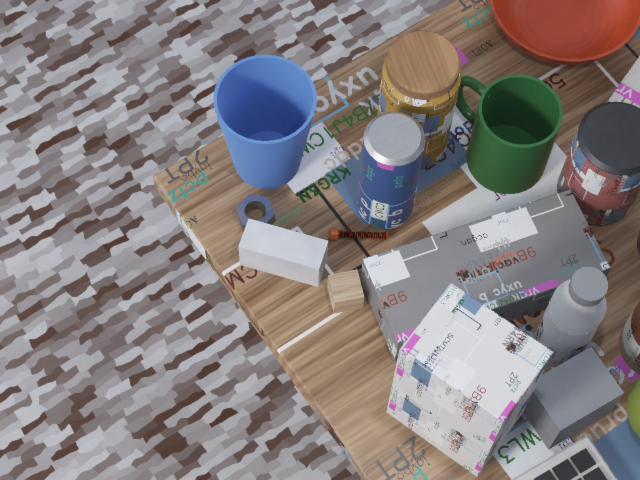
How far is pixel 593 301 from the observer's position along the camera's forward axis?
1082 millimetres

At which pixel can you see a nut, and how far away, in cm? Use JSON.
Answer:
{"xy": [255, 204], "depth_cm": 125.7}

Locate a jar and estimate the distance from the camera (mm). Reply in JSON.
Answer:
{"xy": [423, 86], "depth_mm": 1160}

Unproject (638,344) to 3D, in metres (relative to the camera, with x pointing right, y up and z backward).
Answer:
(0.276, -0.091, -1.164)

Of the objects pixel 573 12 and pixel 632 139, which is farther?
pixel 573 12

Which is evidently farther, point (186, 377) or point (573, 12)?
point (186, 377)

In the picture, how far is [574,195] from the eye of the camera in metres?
1.234

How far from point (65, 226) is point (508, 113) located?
0.968m

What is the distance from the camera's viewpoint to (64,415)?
1.933m

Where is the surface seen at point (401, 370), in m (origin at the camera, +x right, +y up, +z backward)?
(0.065, -0.104, -1.073)

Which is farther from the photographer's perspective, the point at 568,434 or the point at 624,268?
the point at 624,268

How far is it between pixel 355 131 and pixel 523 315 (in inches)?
9.60

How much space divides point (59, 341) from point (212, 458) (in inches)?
11.44

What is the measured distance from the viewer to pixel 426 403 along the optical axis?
1.096 metres

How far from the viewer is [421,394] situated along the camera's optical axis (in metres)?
1.087

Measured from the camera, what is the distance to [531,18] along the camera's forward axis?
1357mm

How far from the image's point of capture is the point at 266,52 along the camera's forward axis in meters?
2.198

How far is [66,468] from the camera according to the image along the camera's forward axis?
1.901 metres

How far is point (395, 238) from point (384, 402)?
0.527 ft
